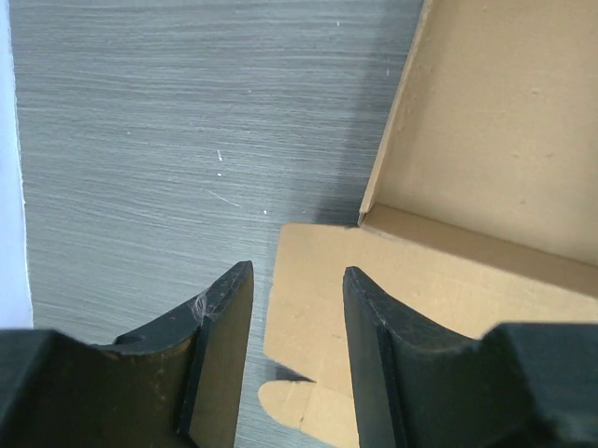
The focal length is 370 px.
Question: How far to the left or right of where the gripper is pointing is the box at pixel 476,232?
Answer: Right 14.1 cm.

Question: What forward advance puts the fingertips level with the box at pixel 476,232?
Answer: Roughly 9.6 cm.

